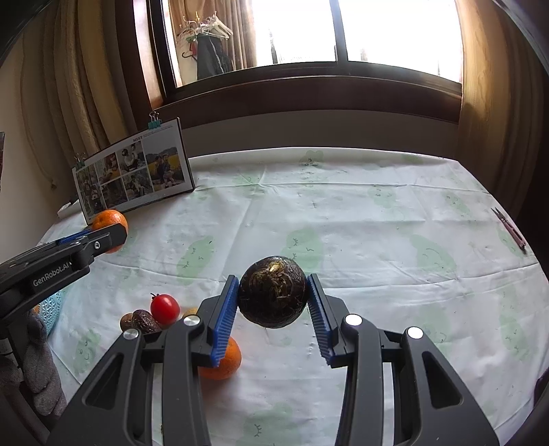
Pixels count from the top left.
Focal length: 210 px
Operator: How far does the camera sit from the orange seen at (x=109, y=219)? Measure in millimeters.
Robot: approx. 142 mm
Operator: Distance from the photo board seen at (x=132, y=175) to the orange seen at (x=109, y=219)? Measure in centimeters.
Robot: approx. 25.3 cm
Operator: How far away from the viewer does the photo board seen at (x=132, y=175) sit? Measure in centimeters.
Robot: approx. 33.7 cm
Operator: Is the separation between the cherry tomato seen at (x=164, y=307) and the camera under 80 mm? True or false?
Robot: false
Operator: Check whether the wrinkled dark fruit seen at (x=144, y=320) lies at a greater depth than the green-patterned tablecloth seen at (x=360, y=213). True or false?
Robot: false
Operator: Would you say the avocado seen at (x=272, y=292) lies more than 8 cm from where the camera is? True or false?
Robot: true
